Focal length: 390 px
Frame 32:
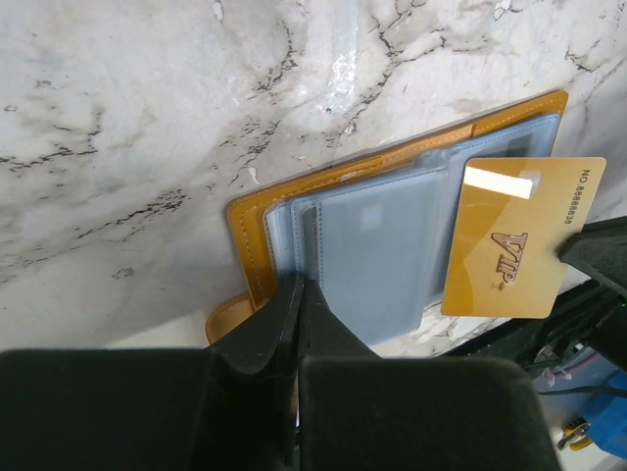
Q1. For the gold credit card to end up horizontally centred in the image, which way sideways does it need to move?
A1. left

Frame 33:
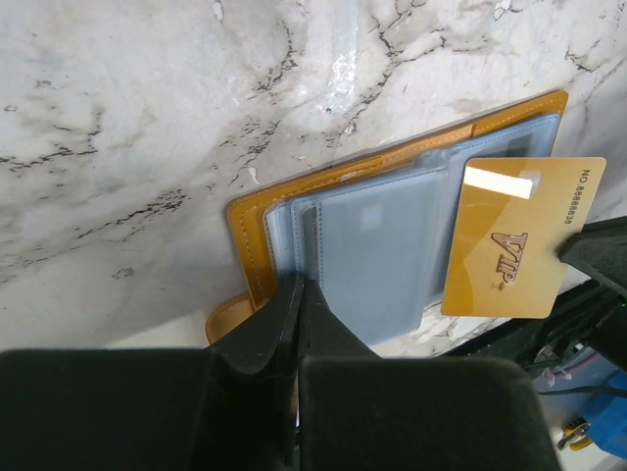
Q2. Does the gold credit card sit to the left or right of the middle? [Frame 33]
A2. right

